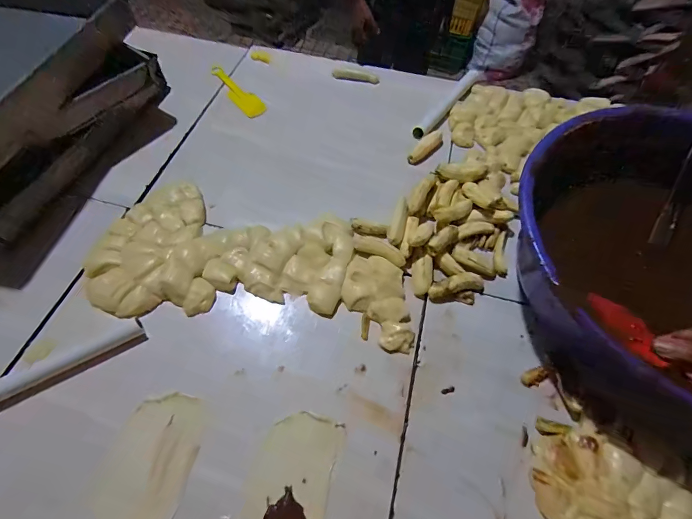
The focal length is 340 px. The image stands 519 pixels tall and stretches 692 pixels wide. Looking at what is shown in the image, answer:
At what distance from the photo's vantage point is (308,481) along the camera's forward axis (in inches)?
15.72

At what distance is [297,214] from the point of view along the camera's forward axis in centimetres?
69.7

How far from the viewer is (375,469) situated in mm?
411

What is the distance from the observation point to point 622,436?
0.415 metres

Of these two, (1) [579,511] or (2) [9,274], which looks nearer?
(1) [579,511]

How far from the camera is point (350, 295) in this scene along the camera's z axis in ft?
1.652

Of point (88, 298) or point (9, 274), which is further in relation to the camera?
point (9, 274)

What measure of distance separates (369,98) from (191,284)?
0.530 metres

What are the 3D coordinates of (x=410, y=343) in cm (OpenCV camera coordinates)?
(8.8, 11.6, 47.9)

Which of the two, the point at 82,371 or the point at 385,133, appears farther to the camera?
the point at 385,133

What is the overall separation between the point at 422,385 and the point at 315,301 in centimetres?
18.4

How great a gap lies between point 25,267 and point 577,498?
929mm

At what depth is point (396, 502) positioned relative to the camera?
0.398 m

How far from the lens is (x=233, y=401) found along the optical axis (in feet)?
1.450

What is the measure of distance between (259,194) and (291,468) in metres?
0.444

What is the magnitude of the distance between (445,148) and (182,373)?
22.99 inches

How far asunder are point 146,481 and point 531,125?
2.736 ft

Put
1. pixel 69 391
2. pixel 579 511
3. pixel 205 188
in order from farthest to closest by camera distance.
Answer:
1. pixel 205 188
2. pixel 69 391
3. pixel 579 511

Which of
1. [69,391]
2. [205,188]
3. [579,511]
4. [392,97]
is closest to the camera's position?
[579,511]

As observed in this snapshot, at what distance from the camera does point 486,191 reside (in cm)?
59.1

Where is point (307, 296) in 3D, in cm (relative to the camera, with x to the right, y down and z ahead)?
(-5.6, 5.4, 50.7)

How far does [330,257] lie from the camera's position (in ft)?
1.737

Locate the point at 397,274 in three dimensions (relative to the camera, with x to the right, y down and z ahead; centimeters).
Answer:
(7.5, 2.1, 51.1)
